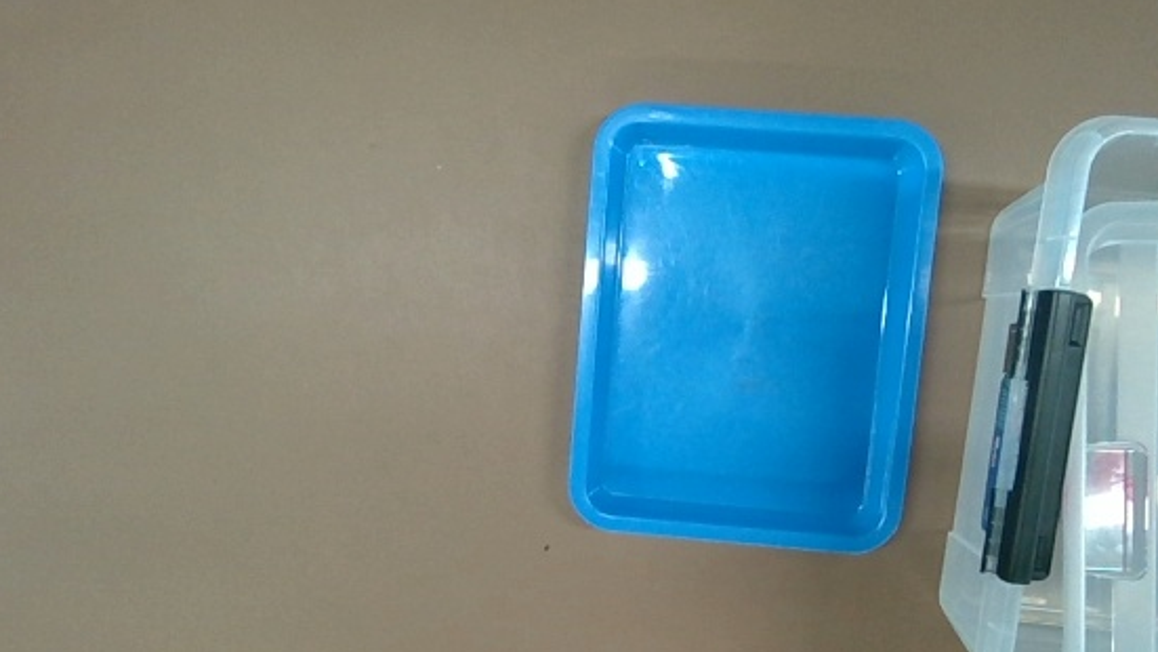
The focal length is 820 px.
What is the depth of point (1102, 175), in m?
0.533
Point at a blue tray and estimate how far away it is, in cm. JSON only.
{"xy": [759, 245], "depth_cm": 65.0}
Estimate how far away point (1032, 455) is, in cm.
48.8
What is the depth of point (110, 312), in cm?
68.9
